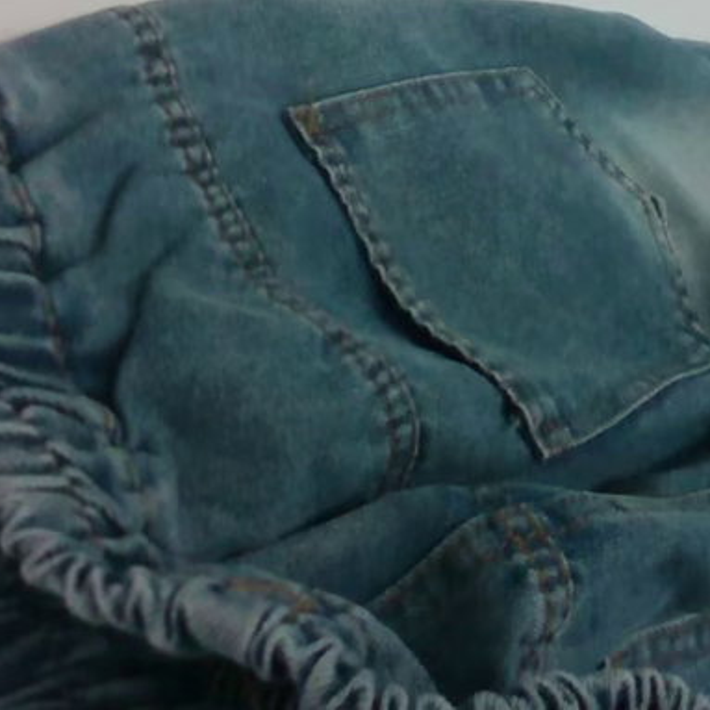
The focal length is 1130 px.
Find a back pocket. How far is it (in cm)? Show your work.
Location: (501, 247)
Edges: (424, 78), (624, 418)
Size in the image = sqrt((624 - 424)^2 + (418 - 78)^2) = 394 px
Physical size ≈ 11.6 cm
Depth = focal length * physical size / size in the image = 1130 * 11.6 / 394 = 33.3 cm
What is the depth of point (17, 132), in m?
0.227
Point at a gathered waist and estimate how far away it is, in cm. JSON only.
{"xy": [17, 469], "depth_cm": 19.9}
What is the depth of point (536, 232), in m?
0.333
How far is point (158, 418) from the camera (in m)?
0.216
